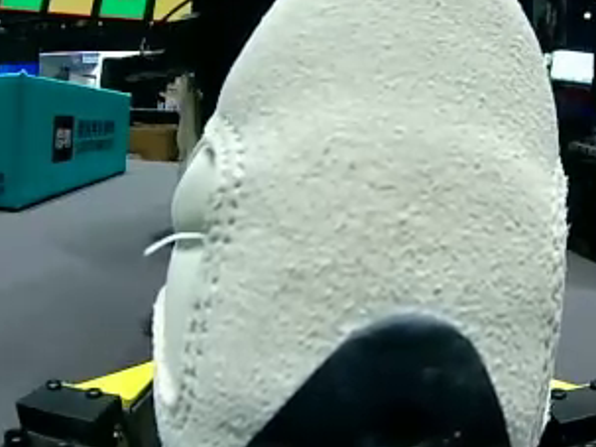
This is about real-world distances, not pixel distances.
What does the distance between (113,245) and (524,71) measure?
312 millimetres

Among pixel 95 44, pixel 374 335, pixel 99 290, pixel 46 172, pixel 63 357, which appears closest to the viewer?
pixel 374 335

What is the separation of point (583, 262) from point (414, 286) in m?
0.42

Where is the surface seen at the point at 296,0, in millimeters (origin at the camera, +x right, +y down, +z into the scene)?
(-1, -36, 61)

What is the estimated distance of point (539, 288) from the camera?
0.168ft

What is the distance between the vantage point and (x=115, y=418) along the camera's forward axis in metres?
0.07

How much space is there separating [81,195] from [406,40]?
51.5cm

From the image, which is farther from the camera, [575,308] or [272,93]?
[575,308]

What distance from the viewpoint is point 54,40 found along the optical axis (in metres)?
4.35

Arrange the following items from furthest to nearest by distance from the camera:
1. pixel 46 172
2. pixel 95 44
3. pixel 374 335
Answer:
pixel 95 44, pixel 46 172, pixel 374 335

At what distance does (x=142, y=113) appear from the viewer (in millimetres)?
4036

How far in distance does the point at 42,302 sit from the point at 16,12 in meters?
6.06

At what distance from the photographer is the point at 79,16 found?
14.246 feet

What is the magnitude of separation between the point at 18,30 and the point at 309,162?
20.098 feet

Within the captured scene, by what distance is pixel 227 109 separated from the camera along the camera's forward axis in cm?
6.2

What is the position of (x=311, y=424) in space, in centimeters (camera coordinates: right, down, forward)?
(0.1, 2.5, 4.8)

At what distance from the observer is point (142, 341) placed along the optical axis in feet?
0.58

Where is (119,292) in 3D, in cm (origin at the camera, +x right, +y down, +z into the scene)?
(-10.4, 4.0, 22.4)

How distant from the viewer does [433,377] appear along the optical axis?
47mm

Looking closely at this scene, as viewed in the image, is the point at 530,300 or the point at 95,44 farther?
the point at 95,44

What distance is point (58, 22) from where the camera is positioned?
4292mm

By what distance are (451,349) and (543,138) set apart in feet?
0.12

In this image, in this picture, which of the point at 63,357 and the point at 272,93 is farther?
the point at 63,357
